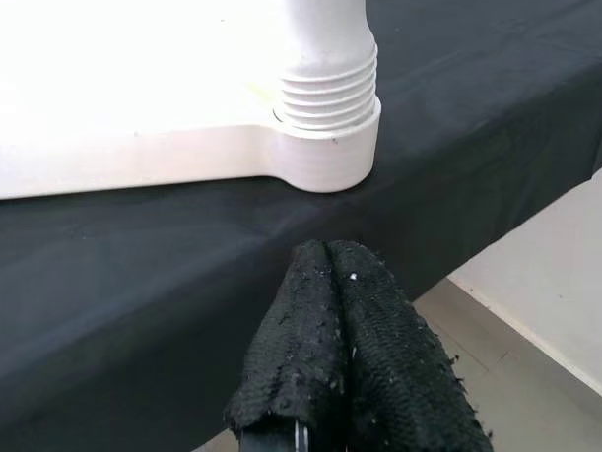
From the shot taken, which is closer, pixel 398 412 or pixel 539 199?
pixel 398 412

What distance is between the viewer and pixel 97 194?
0.23 meters

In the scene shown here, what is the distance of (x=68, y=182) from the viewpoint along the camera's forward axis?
0.781 feet

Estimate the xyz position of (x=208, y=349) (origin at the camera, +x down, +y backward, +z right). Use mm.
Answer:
(65, -210, -49)

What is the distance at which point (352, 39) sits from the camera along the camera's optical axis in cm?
16.3

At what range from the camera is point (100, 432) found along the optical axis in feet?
0.66

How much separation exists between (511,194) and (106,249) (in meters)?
0.27

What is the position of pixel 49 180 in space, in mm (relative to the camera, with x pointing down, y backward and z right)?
(-27, -237, -150)

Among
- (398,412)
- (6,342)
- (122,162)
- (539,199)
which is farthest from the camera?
(539,199)

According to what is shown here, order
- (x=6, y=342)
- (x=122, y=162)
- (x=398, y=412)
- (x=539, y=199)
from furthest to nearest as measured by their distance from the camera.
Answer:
(x=539, y=199) → (x=122, y=162) → (x=6, y=342) → (x=398, y=412)

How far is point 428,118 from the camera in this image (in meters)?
0.25

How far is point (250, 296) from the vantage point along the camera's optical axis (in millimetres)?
209

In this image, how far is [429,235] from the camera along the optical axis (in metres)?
0.26

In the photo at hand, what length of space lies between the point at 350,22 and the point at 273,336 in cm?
13.9

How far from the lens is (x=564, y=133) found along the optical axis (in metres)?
0.28

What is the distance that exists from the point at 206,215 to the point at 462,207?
0.17 m

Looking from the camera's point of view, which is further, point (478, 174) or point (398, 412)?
point (478, 174)

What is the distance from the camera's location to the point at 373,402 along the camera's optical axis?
0.06m

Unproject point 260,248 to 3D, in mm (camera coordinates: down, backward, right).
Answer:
(11, -200, -20)

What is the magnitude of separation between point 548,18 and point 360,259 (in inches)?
14.57

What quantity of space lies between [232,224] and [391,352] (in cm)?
15.6

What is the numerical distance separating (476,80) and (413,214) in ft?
0.38

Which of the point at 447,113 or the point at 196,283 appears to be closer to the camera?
the point at 196,283
